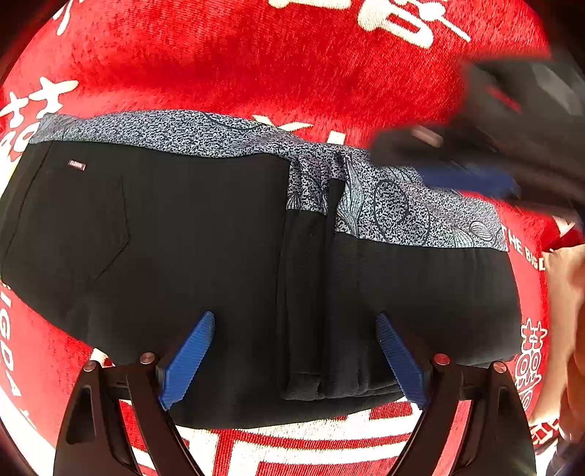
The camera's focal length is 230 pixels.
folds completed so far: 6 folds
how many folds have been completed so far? 6 folds
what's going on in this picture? a gripper with blue-tipped fingers is over a partly folded black garment with a speckled grey waistband, lying on a red fuzzy cloth with white print.
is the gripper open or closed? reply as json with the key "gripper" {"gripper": "open"}
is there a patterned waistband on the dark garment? yes, there is
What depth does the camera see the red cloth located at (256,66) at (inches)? 6.4 inches
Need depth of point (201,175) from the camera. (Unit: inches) 5.6 inches
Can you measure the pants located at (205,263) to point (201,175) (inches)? 2.5 inches
